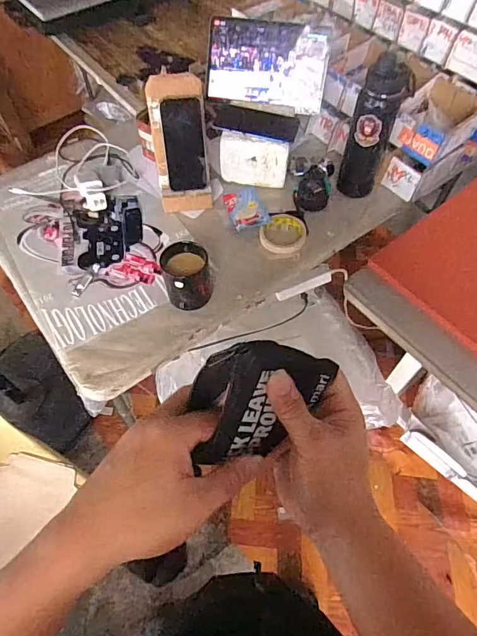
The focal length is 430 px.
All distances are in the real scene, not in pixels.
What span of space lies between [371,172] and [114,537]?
907mm

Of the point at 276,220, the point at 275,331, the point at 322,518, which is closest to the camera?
the point at 322,518

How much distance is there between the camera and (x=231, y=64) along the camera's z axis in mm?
952

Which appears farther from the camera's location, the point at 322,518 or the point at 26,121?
the point at 26,121

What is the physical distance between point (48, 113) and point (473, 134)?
2.086m

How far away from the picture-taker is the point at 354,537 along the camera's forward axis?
0.303 metres

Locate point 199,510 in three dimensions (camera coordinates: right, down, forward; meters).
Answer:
(-0.025, 0.123, 0.274)

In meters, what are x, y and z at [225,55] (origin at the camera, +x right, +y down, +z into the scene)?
(-0.028, -0.577, 0.945)

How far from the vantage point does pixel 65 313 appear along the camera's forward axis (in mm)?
799

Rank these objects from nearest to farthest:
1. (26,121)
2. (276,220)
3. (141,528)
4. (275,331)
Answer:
(141,528) → (276,220) → (275,331) → (26,121)

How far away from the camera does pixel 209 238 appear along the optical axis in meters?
0.906

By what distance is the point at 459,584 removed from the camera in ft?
4.181

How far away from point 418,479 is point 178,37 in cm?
169.5

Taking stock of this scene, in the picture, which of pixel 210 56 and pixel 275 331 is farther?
pixel 275 331

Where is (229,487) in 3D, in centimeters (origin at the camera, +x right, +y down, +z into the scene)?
(-0.6, 11.4, 28.8)

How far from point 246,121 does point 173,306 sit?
0.491m

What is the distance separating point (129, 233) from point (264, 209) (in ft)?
0.965

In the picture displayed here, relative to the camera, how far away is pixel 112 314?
803mm

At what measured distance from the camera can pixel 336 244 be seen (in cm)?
92.5

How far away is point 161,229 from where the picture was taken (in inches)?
36.19

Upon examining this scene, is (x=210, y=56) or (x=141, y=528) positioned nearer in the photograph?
(x=141, y=528)

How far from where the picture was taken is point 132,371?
0.748 metres

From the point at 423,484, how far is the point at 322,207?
0.992 m
